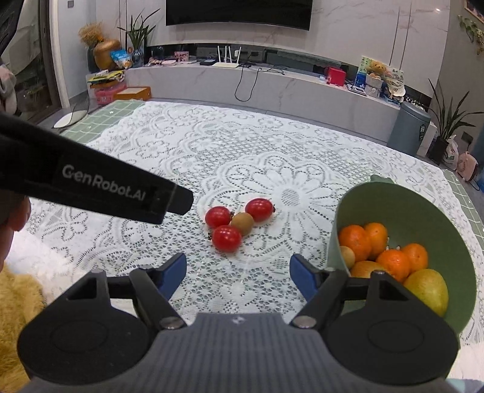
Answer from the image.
(1) Which way does the green bowl seen at (x=410, y=219) travel if it's shoved outward, away from the photo's middle, right or left?
Solution: right
(2) Where, left or right, would the green bowl seen at (x=410, y=219) be in a left-right mirrored copy of the picture?
Solution: left
